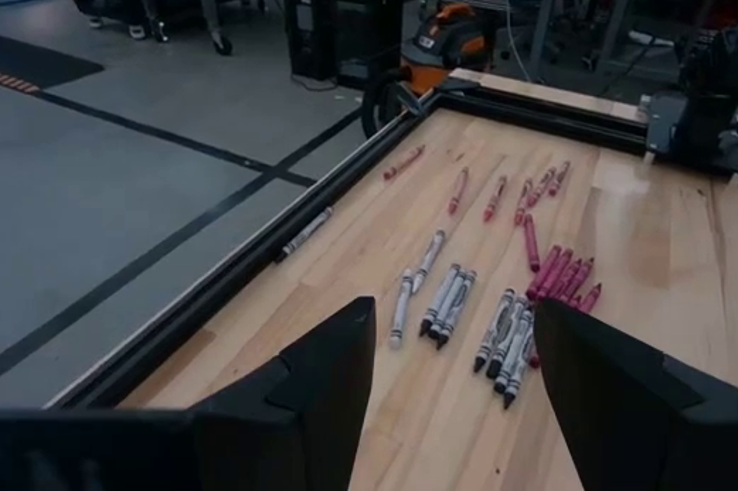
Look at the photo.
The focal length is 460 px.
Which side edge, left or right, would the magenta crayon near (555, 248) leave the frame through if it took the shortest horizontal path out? right
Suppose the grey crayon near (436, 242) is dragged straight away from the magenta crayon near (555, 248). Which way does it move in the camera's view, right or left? left
